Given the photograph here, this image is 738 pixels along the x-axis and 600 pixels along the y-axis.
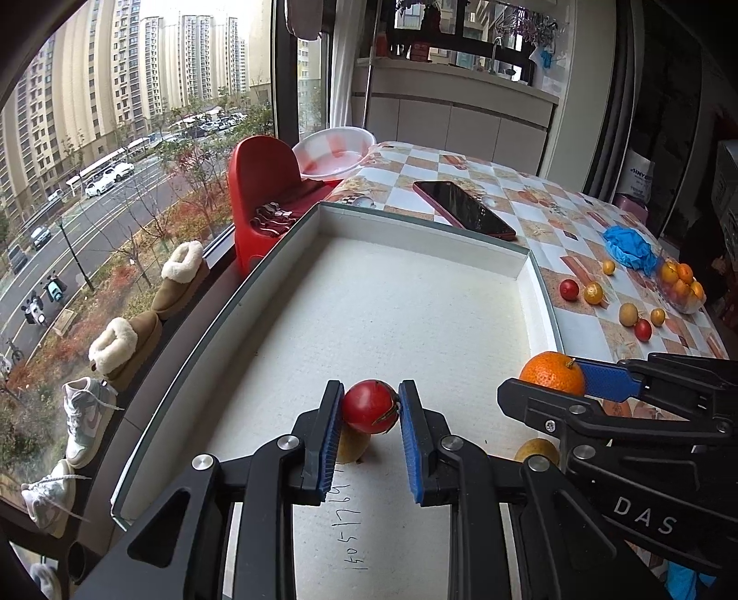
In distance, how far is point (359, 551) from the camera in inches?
3.83

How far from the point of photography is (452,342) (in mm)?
190

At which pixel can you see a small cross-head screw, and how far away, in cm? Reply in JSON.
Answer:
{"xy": [550, 425], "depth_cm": 9.0}

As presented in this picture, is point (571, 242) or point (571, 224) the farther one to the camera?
point (571, 224)

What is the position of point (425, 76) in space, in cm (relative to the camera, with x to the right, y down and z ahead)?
(28.1, -126.4, 109.1)

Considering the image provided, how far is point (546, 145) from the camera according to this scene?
1.179 metres

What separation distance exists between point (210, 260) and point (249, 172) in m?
0.324

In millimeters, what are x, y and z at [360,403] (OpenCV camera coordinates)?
(-4, 33, 104)

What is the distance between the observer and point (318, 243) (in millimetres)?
257

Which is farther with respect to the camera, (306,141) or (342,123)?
(342,123)

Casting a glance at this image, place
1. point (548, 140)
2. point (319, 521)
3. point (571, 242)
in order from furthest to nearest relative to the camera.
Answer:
point (548, 140) > point (571, 242) > point (319, 521)

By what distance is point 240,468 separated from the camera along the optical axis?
7.0cm

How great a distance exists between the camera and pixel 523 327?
0.207 meters

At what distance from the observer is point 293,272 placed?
0.225m

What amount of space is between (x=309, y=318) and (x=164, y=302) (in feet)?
2.270

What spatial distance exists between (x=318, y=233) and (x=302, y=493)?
0.773 ft

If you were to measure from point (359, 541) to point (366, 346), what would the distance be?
0.383 ft

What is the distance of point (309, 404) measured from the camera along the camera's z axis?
0.492 ft
